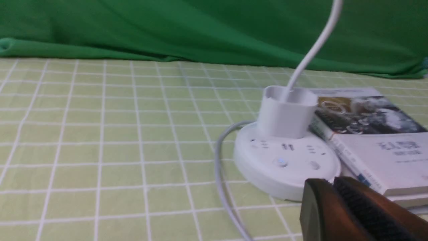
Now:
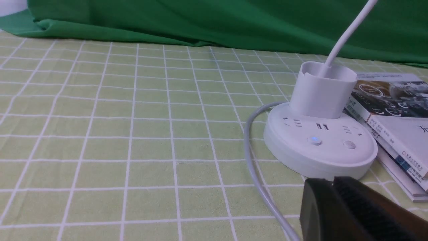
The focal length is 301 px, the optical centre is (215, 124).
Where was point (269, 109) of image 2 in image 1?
[238, 128]
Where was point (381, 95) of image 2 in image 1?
[343, 112]
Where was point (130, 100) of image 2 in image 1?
[98, 123]
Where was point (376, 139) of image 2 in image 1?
[339, 156]
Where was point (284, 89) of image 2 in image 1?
[252, 106]
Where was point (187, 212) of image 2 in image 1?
[158, 239]
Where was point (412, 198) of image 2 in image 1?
hidden
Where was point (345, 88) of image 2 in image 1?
[306, 112]
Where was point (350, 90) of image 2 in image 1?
[312, 111]
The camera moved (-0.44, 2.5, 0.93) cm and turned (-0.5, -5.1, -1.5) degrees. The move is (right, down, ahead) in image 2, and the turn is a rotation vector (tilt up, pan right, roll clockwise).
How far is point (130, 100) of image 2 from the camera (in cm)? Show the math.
In image 1: (98, 123)
Lens distortion: small
Corrected for the turn = (98, 123) rotated by (0.5, 5.1, 1.5) degrees = (128, 118)
Shift in y = 118 − 100 = 18 px
Pixels from centre = 118 − 124 = -6 px
Depth = (focal length × move down − pixels from centre × move ahead) ÷ shift = (301 × 2.5 − (-6) × 0.93) ÷ 18 = (752.5 − (-5.58)) ÷ 18 = 758.08 ÷ 18 = 42.1 cm
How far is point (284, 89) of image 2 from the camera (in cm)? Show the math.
In image 1: (252, 106)
Lens distortion: small
Corrected for the turn = (252, 106) rotated by (0.5, 5.1, 1.5) degrees = (280, 104)
Shift in y = 104 − 89 = 15 px
Pixels from centre = 104 − 124 = -20 px
Depth = (focal length × move down − pixels from centre × move ahead) ÷ shift = (301 × 2.5 − (-20) × 0.93) ÷ 15 = (752.5 − (-18.6)) ÷ 15 = 771.1 ÷ 15 = 51.4 cm
